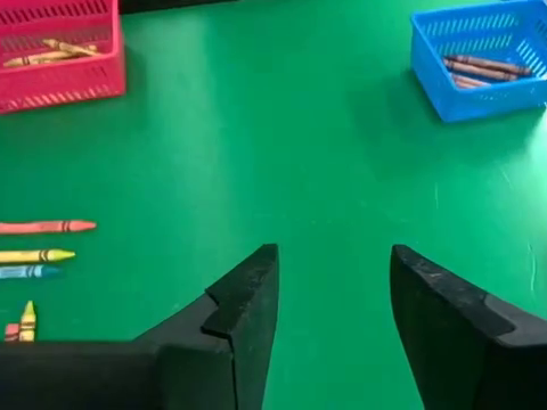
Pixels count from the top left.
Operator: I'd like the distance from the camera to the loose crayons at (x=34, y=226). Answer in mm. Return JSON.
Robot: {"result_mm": 318}
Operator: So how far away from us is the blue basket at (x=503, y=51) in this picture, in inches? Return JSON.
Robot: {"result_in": 15.7}
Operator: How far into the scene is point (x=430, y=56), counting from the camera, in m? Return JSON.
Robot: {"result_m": 0.332}
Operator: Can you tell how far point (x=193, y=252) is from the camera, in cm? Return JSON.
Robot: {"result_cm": 30.3}
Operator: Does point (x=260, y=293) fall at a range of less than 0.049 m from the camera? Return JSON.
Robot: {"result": false}
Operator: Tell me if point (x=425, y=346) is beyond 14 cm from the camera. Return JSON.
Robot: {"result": false}
